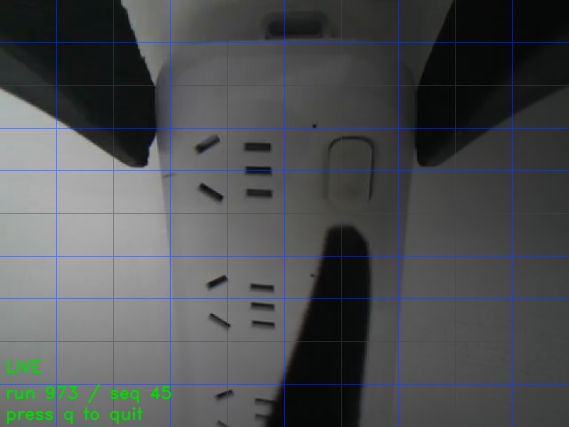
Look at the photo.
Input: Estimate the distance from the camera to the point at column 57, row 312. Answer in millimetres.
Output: ~181 millimeters
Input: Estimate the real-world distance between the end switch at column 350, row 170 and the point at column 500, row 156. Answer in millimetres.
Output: ~50 millimeters
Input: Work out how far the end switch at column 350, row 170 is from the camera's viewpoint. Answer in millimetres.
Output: ~116 millimeters
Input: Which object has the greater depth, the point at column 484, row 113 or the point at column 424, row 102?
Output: The point at column 424, row 102
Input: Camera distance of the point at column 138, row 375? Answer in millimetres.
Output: ~184 millimeters
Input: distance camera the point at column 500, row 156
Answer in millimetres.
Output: ~132 millimeters
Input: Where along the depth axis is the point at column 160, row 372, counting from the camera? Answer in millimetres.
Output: ~181 millimeters
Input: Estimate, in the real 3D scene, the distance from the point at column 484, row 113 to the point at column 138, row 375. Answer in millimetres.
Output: ~162 millimeters
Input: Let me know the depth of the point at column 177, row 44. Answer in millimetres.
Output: ~140 millimeters
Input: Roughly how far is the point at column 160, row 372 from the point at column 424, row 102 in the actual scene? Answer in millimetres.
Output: ~143 millimeters
